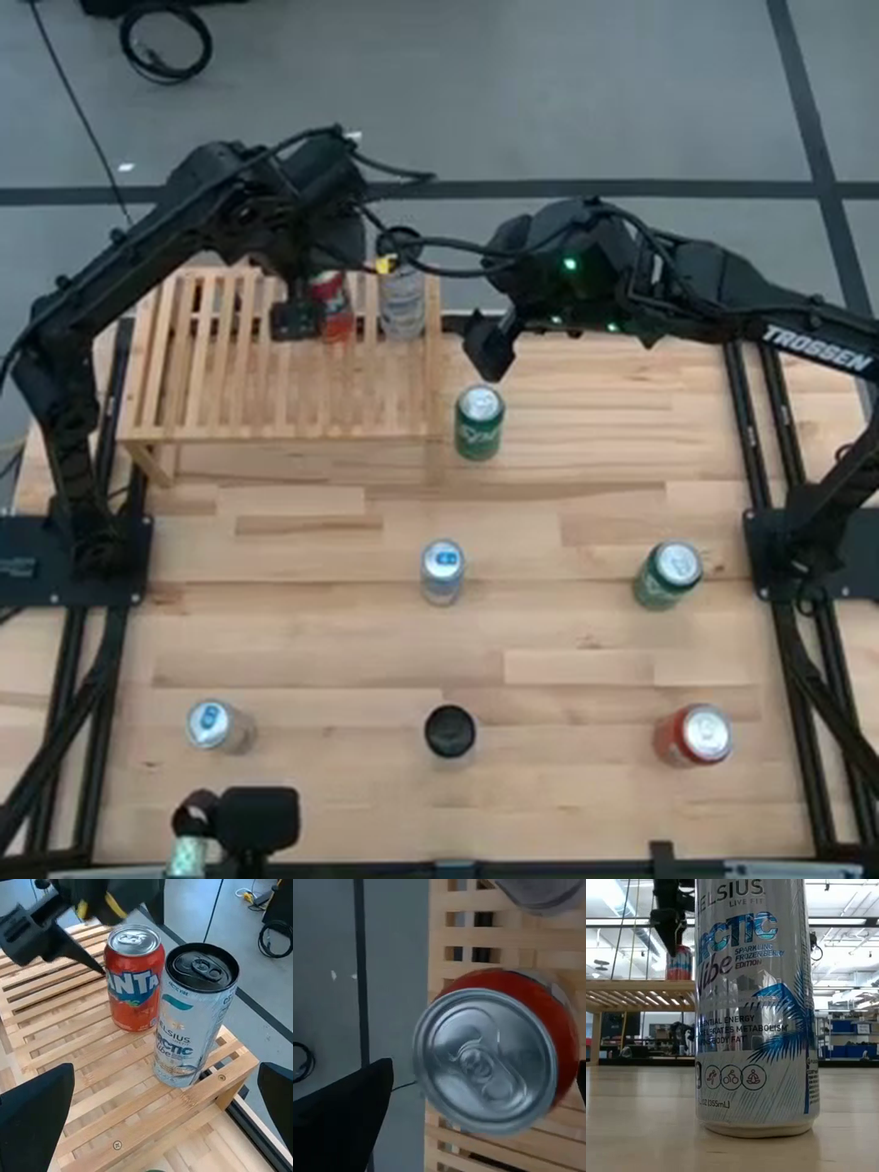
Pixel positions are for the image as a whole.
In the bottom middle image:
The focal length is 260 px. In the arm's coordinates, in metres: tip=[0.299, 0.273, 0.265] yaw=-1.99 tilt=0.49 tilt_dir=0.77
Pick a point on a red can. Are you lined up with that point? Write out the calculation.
Red can: at (491, 1062)
Going straight down, the gripper lands at: (493, 1074)
Offset right in the picture ≈ 0.006 m
Offset up in the picture ≈ 0.010 m
Picture right, in the arm's axes = (cos(yaw), sin(yaw)) = (cos(-1.99), sin(-1.99)) = (-0.407, -0.913)
Picture up, in the arm's axes = (-sin(yaw), cos(yaw)) = (0.913, -0.407)
Move = offset right * picture right + offset up * picture up = 0.006 * (-0.407, -0.913) + 0.010 * (0.913, -0.407) = (0.007, -0.010) m
Target = tip + move = (0.299, 0.273) + (0.007, -0.010) = (0.306, 0.263) m
Length of the move = sqrt(0.007^2 + (-0.010)^2) = 0.012 m
Lined up (within 0.02 m)? 0.012 < 0.02, so yes
